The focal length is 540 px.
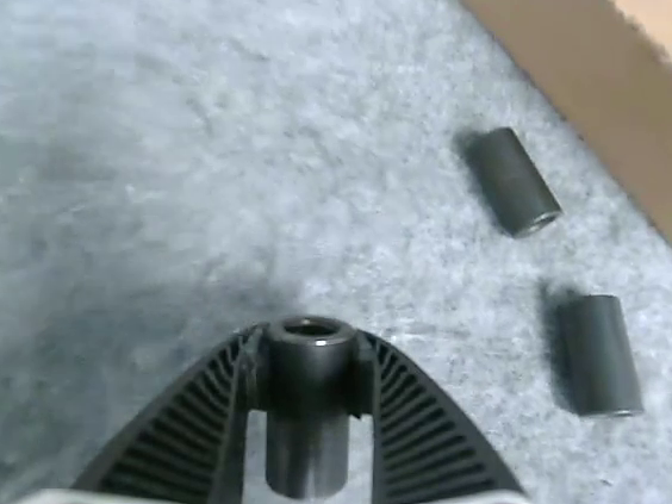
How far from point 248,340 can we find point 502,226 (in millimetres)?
101

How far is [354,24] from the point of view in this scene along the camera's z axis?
0.21 meters

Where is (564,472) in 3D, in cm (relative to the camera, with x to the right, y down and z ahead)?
(6.5, 6.3, 15.5)

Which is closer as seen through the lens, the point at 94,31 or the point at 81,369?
the point at 81,369

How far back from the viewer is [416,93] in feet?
0.66

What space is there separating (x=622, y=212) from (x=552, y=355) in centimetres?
6.0

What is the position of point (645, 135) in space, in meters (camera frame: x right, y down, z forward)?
(0.098, -0.037, 0.170)

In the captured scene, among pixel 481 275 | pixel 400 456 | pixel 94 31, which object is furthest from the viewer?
pixel 94 31

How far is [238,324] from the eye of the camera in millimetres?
163

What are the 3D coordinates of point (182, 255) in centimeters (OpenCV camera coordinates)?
(-4.8, 0.1, 17.0)

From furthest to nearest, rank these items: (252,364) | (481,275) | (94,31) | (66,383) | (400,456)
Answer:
(94,31)
(481,275)
(66,383)
(252,364)
(400,456)

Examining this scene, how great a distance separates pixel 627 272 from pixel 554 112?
6.5cm

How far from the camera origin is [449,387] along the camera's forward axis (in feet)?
0.53

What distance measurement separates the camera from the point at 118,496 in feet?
0.25

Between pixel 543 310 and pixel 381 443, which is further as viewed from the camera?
pixel 543 310

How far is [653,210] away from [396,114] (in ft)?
0.31

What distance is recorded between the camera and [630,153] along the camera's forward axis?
17.9 cm

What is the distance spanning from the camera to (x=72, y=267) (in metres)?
0.17

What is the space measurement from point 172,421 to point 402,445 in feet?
0.13

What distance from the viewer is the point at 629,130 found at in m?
0.17

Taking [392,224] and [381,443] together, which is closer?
[381,443]

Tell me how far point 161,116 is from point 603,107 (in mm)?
151

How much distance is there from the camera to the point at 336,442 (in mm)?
119
